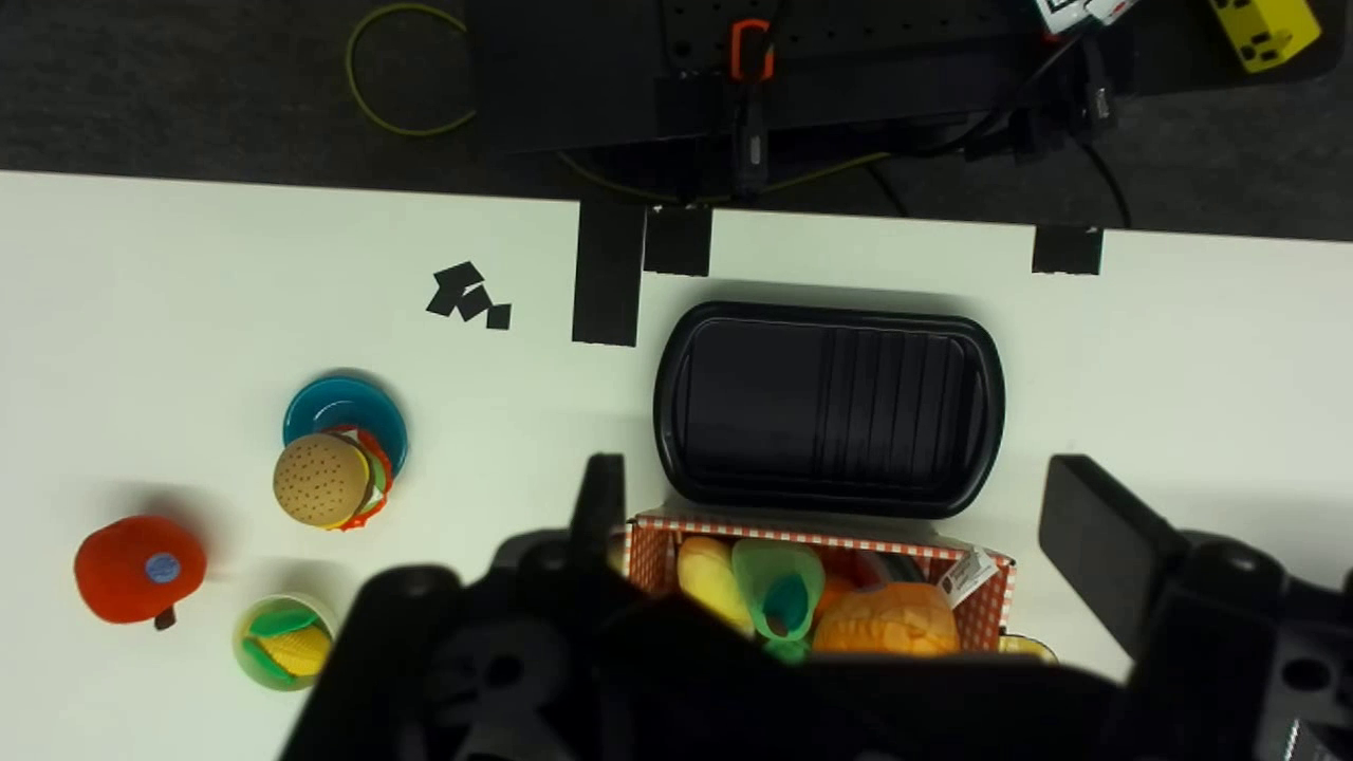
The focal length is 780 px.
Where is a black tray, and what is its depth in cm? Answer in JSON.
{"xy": [829, 408], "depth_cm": 60.1}
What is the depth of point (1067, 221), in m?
1.337
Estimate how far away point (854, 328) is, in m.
0.584
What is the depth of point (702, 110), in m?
0.556
